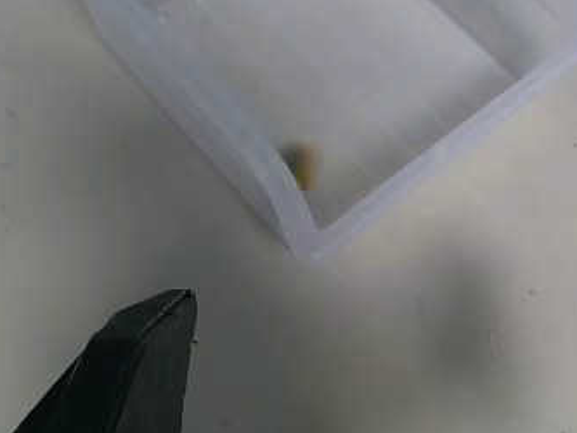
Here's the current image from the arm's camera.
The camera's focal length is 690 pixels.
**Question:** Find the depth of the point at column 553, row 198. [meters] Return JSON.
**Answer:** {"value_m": 0.186}

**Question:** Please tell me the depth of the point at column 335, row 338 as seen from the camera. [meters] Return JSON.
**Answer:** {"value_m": 0.170}

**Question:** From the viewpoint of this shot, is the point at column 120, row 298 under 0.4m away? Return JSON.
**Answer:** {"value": true}

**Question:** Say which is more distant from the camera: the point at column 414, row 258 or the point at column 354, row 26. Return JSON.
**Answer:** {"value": "point at column 354, row 26"}

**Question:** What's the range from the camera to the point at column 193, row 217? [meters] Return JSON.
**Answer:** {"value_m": 0.184}

